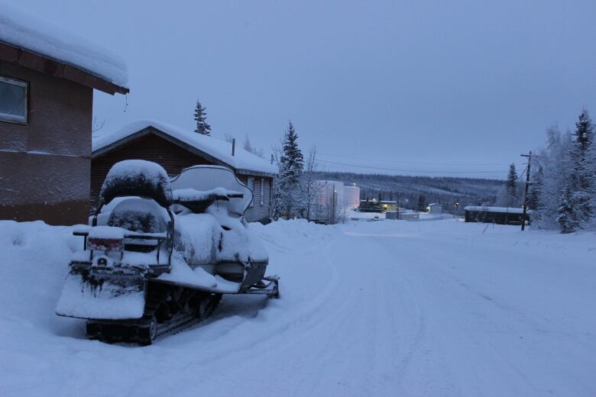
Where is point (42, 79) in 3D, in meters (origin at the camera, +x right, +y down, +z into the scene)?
(-4.54, -2.12, 7.77)

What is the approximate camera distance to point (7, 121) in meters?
7.16

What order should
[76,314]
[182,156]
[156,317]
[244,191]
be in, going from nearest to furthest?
[76,314] → [156,317] → [244,191] → [182,156]

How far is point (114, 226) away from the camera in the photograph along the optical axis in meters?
4.81

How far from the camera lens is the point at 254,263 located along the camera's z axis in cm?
636

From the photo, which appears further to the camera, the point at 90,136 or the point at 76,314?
the point at 90,136

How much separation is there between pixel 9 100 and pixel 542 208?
48.3 metres

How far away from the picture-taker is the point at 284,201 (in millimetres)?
43812

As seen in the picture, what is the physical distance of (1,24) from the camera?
21.4 ft

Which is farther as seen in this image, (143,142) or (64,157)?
(143,142)

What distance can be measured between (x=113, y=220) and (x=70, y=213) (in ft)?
13.6

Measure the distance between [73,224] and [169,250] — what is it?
4.63m

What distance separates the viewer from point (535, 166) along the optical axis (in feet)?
163

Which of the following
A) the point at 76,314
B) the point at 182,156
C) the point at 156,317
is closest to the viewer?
the point at 76,314

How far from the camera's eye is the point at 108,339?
4.48 m

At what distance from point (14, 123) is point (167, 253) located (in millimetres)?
4489

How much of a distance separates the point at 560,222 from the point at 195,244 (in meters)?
43.7

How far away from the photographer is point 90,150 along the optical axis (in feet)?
29.6

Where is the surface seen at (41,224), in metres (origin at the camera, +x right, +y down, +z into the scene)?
(-3.51, 0.35, 5.99)

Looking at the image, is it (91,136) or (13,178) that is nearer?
(13,178)

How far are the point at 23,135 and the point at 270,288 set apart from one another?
490 centimetres

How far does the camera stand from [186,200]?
6.34 metres

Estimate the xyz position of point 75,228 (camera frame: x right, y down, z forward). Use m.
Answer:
(-2.85, 0.39, 5.60)
